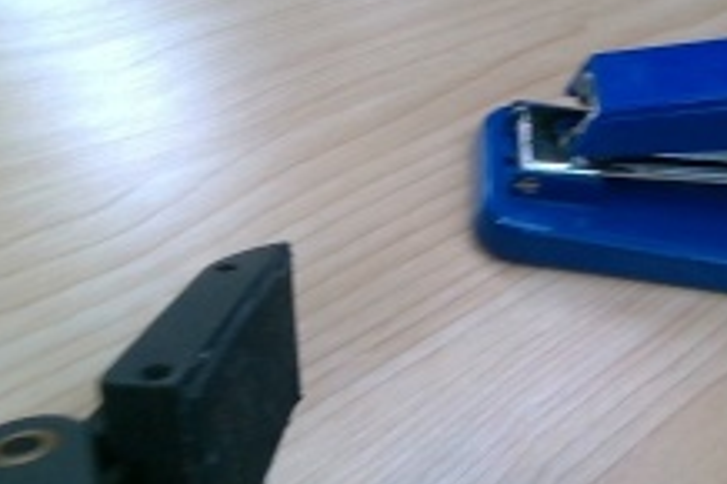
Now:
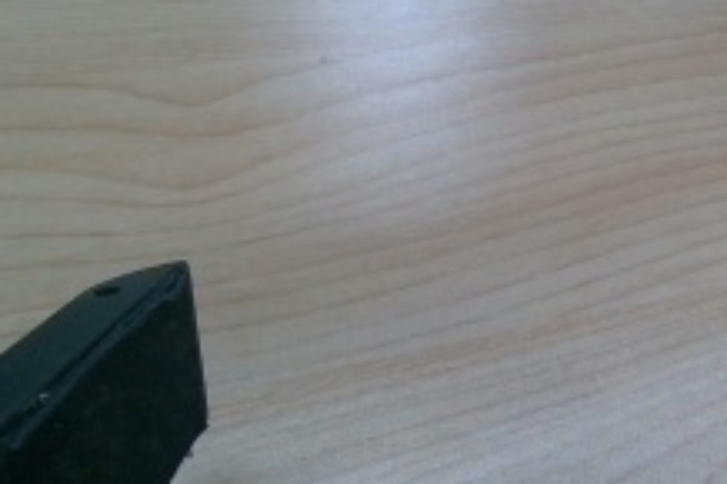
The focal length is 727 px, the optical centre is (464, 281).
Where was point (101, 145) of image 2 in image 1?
out of view
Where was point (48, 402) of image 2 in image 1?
on the gripper
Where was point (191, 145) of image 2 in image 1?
out of view
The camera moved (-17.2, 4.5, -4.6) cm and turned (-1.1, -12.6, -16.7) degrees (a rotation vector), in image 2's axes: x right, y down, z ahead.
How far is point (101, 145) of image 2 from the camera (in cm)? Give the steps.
In image 1: out of view, so can't triangulate
Depth by eye ≈ 14.8 cm
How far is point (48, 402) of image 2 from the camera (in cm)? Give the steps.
In image 1: it moves with the camera, so can't triangulate
Depth by eye ≈ 5.9 cm
